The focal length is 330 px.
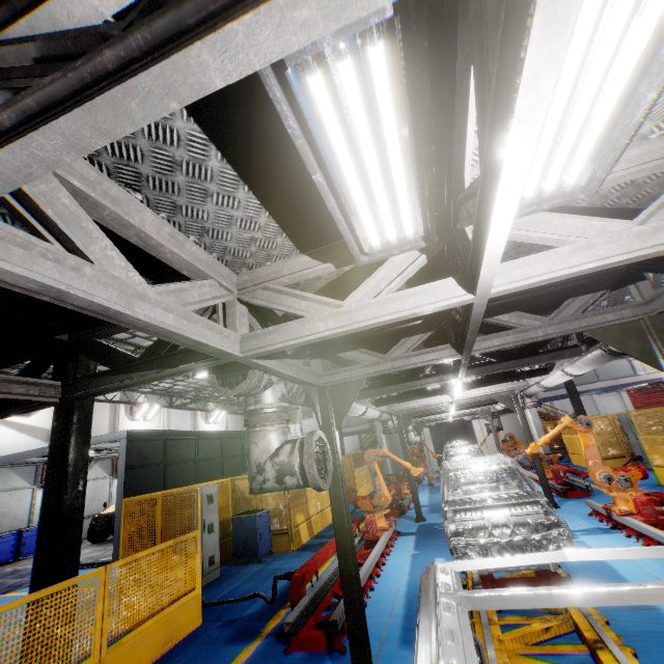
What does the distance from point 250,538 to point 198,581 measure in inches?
129

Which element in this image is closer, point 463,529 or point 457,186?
point 457,186

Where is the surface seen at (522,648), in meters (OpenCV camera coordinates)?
(2.21, 3.68, 3.86)

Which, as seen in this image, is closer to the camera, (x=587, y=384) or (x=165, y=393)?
(x=587, y=384)

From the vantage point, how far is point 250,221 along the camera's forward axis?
245 centimetres

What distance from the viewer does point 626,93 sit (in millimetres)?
1541

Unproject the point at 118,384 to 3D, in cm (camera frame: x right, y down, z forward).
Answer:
(-200, 49, 311)

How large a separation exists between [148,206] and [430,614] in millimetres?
2685

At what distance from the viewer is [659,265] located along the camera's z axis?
11.2ft

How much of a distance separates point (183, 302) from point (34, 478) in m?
20.6

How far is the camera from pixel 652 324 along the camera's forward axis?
142 inches

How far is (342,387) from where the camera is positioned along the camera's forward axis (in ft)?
15.0

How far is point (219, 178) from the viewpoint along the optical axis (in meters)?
2.05

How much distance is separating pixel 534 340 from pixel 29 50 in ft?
15.0

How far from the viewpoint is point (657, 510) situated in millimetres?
6695

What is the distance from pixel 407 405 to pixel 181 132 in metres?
9.41

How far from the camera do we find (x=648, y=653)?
358cm

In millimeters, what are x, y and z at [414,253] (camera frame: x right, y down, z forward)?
(656, -623, 2639)

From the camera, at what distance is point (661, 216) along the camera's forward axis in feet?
7.11

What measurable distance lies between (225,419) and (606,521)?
32.3 metres

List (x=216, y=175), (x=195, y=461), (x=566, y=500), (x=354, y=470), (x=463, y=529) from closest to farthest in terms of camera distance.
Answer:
(x=216, y=175)
(x=463, y=529)
(x=566, y=500)
(x=195, y=461)
(x=354, y=470)

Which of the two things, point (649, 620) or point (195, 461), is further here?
point (195, 461)

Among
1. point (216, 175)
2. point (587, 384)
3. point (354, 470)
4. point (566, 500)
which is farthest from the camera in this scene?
point (587, 384)
